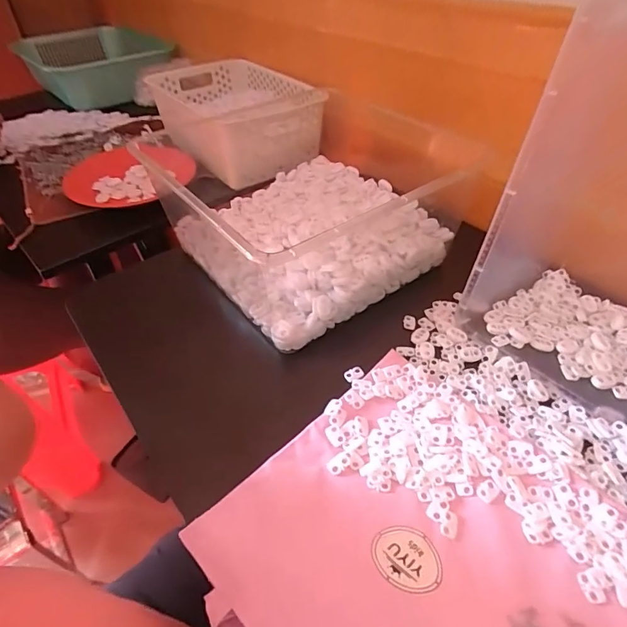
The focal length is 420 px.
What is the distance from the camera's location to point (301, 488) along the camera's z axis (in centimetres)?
32.2

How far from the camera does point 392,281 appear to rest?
0.47m

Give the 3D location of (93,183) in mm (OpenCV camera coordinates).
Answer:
(-342, -202, 653)

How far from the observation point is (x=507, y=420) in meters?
0.36

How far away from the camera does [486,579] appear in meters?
0.28

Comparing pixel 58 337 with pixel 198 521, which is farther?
pixel 58 337

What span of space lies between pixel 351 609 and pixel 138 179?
633 millimetres

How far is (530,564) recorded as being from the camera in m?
0.29

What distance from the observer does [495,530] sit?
0.988ft

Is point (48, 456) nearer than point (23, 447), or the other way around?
point (23, 447)

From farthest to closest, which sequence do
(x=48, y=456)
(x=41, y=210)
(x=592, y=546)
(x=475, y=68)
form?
(x=48, y=456)
(x=475, y=68)
(x=41, y=210)
(x=592, y=546)

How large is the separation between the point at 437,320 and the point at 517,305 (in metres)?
0.09

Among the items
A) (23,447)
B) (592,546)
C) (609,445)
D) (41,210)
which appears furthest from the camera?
(41,210)

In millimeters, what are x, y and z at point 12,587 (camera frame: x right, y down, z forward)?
(-150, 137, 210)

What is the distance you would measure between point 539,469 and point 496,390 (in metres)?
0.08

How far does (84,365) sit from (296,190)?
0.80 meters

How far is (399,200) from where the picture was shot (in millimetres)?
363

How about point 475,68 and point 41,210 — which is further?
point 475,68

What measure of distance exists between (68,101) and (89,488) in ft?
2.97

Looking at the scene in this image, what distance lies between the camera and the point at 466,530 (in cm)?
30.2

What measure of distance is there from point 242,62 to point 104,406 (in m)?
1.07

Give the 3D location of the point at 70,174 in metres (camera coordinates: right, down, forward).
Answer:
(-0.400, -0.229, 0.689)

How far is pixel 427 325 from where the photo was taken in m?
0.45
